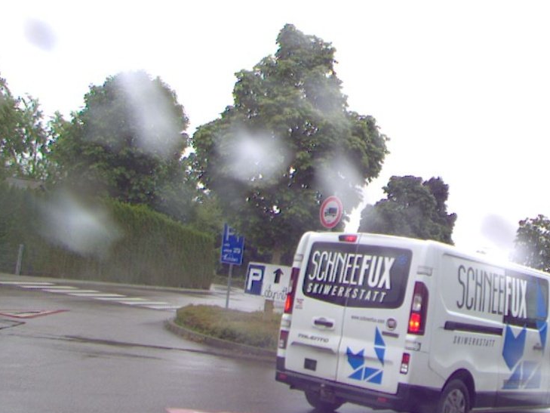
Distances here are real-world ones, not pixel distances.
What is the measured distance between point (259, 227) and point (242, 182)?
1.86m

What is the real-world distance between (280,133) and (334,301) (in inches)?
306

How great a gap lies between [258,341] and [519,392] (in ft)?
20.7

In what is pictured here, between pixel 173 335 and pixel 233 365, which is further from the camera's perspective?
pixel 173 335

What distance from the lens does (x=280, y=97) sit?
50.6 feet

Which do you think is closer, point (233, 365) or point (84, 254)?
point (233, 365)

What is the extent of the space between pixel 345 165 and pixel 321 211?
1262mm

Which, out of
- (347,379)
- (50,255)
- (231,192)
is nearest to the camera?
(347,379)

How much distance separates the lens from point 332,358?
7286mm

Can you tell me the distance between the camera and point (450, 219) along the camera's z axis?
1807 inches

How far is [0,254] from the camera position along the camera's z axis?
26283 millimetres

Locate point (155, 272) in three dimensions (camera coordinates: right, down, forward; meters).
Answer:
(-5.38, 2.93, 35.00)

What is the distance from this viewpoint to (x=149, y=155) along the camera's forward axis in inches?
1692

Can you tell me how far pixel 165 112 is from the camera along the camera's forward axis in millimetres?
43046

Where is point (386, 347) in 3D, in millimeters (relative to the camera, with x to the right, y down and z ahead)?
(1062, 1285, 6896)

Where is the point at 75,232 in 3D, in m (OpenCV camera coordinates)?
(-7.25, 1.01, 28.80)

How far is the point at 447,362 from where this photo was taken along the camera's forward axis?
7063mm

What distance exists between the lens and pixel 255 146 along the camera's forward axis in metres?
15.3

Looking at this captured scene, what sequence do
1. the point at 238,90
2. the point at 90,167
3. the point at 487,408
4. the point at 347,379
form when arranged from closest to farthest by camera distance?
the point at 347,379, the point at 487,408, the point at 238,90, the point at 90,167

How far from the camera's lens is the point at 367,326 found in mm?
7084

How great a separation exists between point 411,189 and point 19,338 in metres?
27.0

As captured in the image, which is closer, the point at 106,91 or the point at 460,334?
the point at 460,334

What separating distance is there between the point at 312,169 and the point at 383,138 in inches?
101
